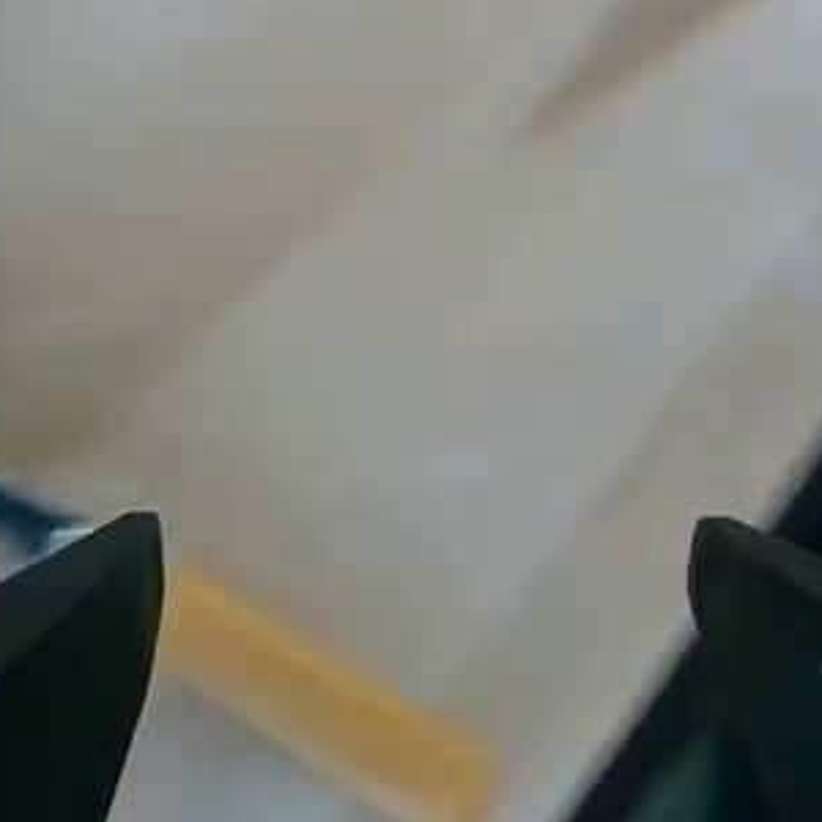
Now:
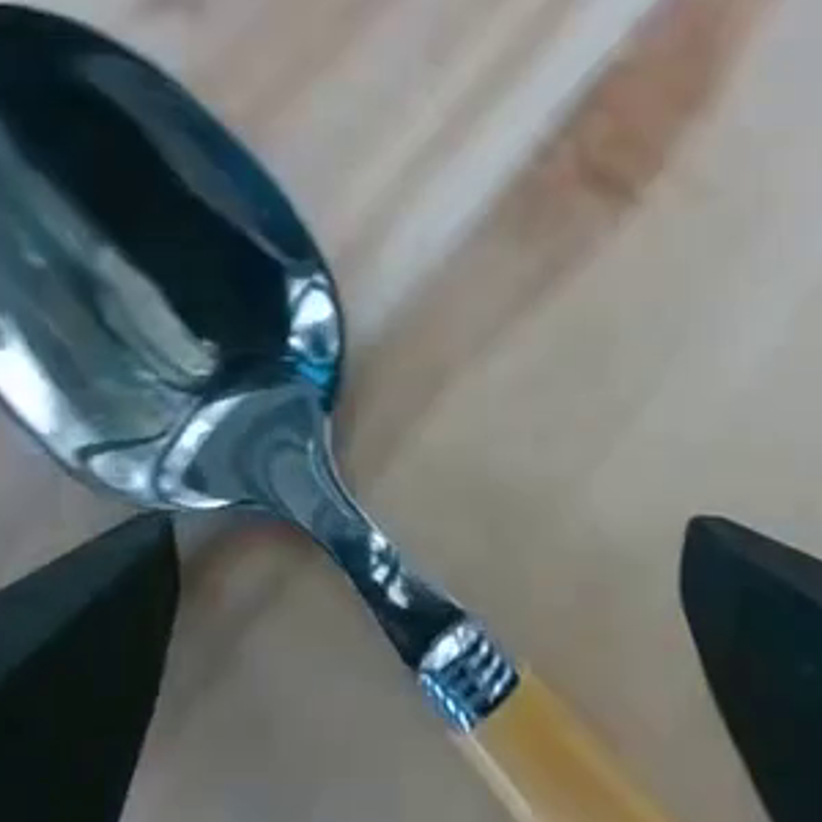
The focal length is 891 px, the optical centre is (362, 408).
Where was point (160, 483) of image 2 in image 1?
moved
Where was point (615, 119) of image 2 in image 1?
out of view
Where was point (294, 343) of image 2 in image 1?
moved
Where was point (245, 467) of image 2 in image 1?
moved
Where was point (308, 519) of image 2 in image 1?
moved
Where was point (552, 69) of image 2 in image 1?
out of view
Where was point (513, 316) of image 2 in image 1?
out of view
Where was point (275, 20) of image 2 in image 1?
out of view
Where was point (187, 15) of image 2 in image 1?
out of view
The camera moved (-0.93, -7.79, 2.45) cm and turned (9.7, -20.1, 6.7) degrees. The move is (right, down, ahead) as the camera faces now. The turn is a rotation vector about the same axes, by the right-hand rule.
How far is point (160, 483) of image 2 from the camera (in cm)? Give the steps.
In image 1: it moved, so can't triangulate
Estimated depth ≈ 10.1 cm
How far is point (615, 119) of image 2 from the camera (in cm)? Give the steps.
In image 1: out of view, so can't triangulate
Estimated depth ≈ 12.5 cm
